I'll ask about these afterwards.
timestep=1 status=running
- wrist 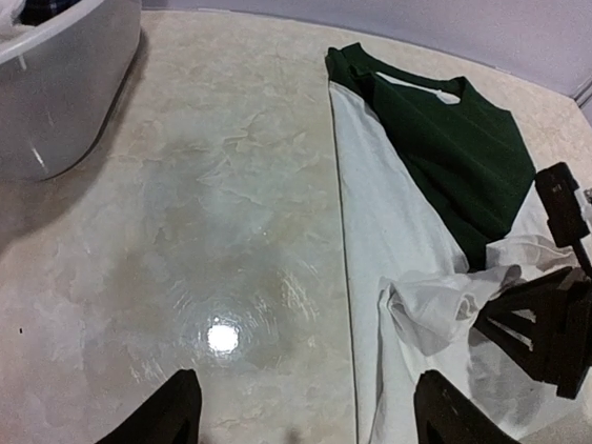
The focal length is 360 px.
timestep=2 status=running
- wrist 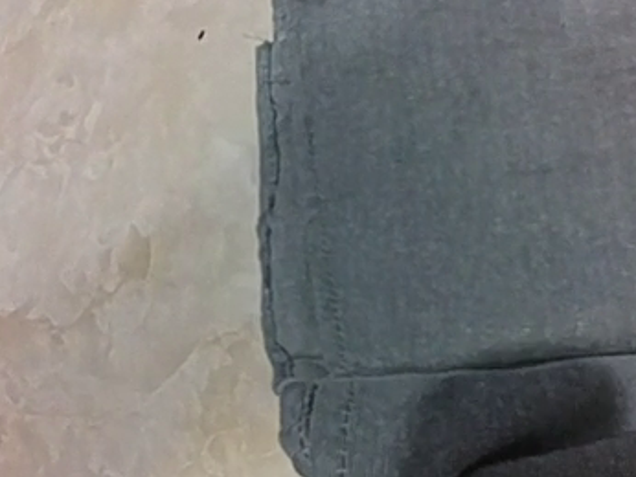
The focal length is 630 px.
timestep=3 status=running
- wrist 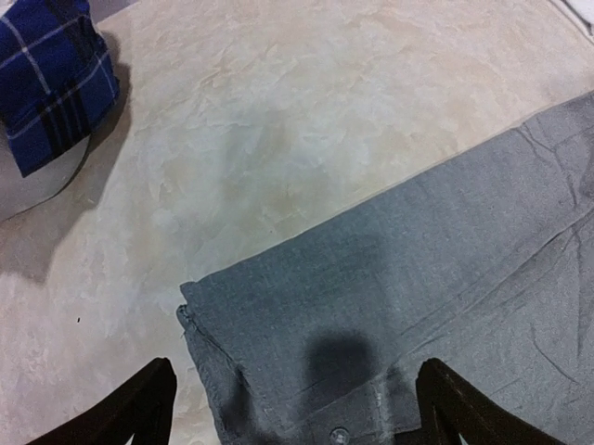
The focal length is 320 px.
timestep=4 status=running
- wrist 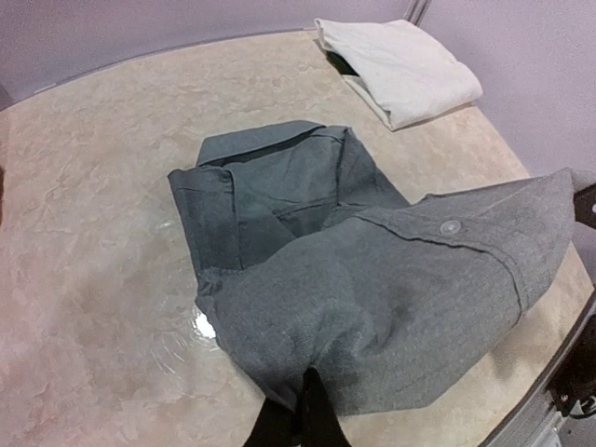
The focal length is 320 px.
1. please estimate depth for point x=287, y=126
Depth: 39.9 cm.
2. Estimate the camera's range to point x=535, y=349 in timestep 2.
Point x=535, y=349 in timestep 2 sits about 16.4 cm away.
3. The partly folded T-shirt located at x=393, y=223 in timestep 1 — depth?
It's 30.9 cm away.
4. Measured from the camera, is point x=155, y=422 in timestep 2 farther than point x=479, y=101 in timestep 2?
Yep
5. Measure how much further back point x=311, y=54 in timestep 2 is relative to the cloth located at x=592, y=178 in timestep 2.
About 4.1 cm.
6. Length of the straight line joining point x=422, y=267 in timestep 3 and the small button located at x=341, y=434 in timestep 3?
Just about 11.6 cm.
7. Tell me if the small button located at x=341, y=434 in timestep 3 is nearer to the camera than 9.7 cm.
Nope
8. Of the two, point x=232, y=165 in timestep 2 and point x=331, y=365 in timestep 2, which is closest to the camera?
Point x=331, y=365 in timestep 2 is nearer the lens.
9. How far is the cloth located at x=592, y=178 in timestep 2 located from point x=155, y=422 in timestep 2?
Close to 17.1 cm.
